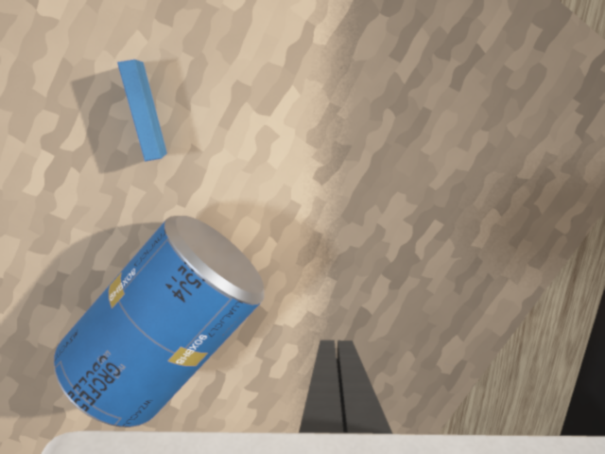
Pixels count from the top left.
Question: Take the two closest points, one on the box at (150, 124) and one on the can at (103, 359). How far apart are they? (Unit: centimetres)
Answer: 3.4 cm.

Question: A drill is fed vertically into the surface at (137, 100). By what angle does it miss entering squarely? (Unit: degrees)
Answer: 0°.

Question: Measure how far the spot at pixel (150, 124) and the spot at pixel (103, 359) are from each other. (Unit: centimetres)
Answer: 13.0 cm.

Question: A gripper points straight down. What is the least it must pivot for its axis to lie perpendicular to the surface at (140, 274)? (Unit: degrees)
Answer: 54°.

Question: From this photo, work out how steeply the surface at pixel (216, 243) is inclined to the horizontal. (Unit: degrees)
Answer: 90°.

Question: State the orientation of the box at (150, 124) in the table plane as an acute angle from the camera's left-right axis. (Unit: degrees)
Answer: 81°.

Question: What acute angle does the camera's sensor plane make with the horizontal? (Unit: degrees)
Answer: 20°.

